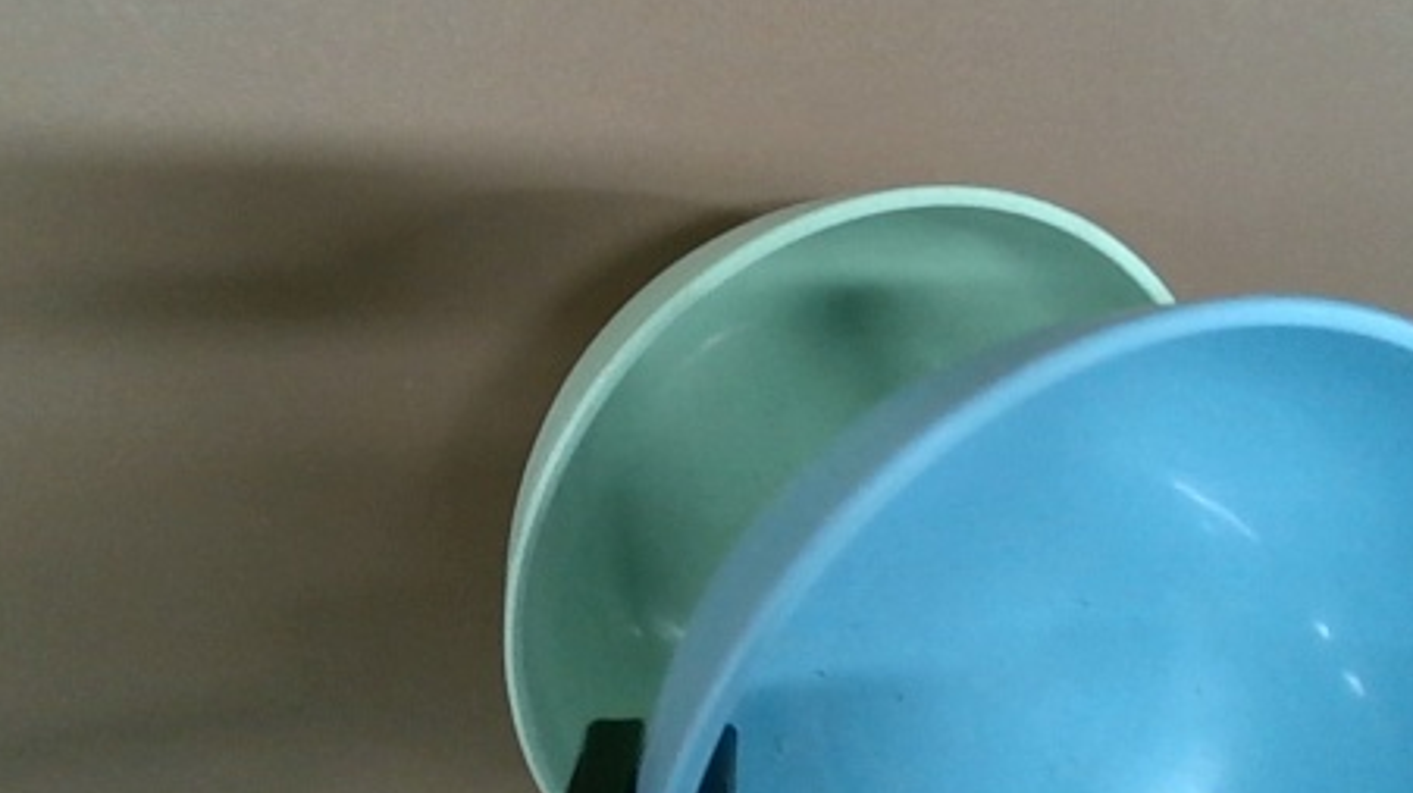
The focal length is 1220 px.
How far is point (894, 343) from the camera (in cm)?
22.6
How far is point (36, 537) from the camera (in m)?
0.204
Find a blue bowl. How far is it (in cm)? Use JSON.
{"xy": [1207, 637], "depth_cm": 17.7}
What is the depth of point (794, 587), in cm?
12.4
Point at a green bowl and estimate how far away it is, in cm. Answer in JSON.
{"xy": [819, 308], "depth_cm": 22.3}
